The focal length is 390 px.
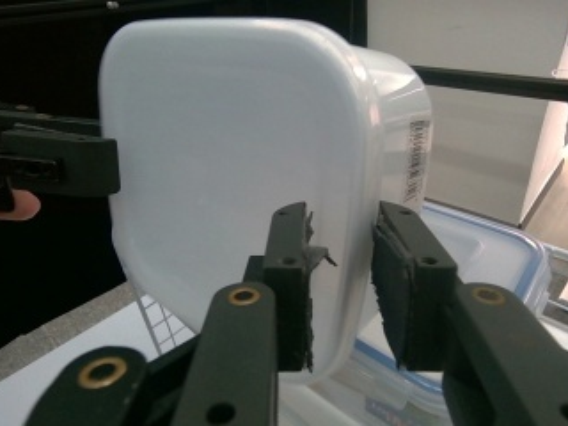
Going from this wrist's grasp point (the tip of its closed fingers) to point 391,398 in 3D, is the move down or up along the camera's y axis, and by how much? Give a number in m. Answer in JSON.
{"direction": "down", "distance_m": 0.068}

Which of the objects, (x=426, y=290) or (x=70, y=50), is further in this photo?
(x=70, y=50)

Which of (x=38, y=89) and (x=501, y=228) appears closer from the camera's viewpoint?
(x=501, y=228)

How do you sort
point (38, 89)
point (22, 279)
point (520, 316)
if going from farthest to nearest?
point (22, 279), point (38, 89), point (520, 316)

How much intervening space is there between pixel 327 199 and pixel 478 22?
1529mm

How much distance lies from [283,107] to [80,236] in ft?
4.55

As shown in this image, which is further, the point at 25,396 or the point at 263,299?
the point at 25,396

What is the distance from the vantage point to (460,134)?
4.916 feet

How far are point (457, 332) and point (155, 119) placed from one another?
5.50 inches

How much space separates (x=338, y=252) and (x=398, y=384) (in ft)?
0.24

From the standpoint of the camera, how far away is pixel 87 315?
1.43 m

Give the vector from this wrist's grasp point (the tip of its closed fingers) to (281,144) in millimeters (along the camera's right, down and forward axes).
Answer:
(-17, -26, 1)

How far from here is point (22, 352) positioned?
1300 millimetres

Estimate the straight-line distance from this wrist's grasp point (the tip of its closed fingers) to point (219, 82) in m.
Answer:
0.06

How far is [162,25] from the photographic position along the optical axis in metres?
0.14

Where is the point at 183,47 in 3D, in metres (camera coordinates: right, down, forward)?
(-0.033, -0.056, 0.132)

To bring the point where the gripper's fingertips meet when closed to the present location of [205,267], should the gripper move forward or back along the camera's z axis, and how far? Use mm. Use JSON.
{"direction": "forward", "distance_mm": 57}

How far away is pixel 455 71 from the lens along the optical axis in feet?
3.06

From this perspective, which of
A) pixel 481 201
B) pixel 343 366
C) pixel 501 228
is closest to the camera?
pixel 343 366

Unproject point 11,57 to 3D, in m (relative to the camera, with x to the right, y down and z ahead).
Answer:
(-0.653, -0.374, 0.965)

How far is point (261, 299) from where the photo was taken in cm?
6.8

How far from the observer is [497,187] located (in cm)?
151.5

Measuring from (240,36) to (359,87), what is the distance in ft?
0.14

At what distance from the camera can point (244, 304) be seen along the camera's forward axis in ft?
0.22

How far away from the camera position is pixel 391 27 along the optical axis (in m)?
1.52

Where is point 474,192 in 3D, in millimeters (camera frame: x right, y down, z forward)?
(815, -87, 1592)
